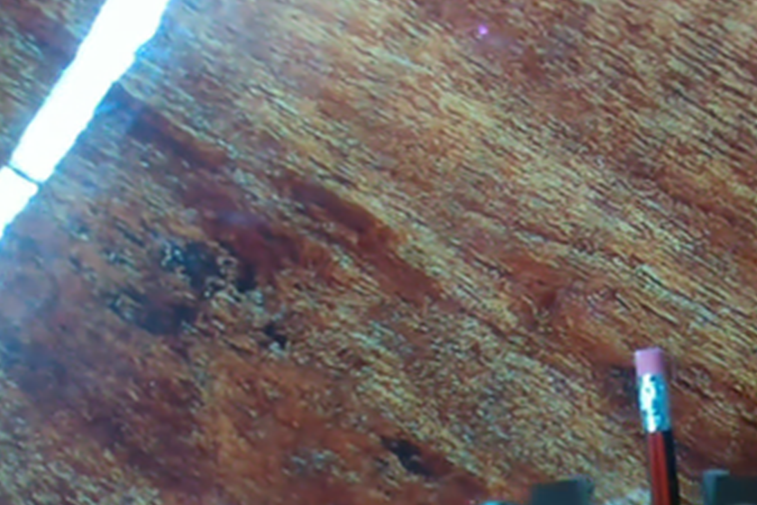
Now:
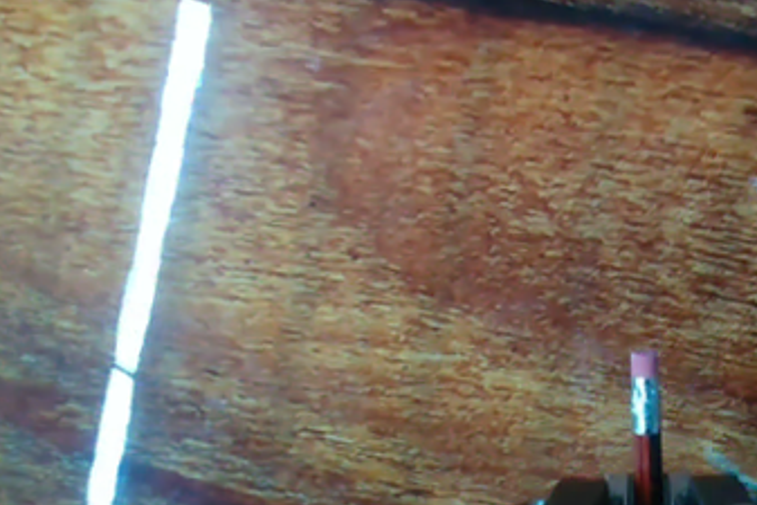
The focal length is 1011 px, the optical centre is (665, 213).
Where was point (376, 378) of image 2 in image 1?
[341, 62]
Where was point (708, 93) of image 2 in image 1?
out of view
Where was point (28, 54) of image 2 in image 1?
out of view
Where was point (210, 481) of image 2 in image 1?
[150, 103]
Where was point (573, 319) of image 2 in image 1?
[543, 72]
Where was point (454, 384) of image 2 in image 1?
[412, 93]
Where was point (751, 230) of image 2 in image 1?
[732, 46]
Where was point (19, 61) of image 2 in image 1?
out of view
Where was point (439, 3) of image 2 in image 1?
out of view
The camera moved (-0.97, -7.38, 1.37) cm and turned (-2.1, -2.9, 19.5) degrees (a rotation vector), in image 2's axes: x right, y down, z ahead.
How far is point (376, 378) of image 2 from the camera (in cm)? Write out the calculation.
In image 1: (341, 62)
Lens distortion: small
With the camera's turn undone = (341, 62) rotated by (2.1, 2.9, -19.5) degrees = (357, 135)
Disparity in y = 135 - 378 = -243 px
Pixels from centre = 135 - 213 = -78 px
Depth = (focal length * move down - pixels from centre * move ahead) / disparity = (1011 * (-7.38) - (-78) * 1.37) / (-243) = (-7461.18 - (-106.86)) / (-243) = -7354.32 / (-243) = 30.3 cm
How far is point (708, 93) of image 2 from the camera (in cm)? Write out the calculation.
In image 1: out of view, so can't triangulate
Depth by eye: about 29.1 cm
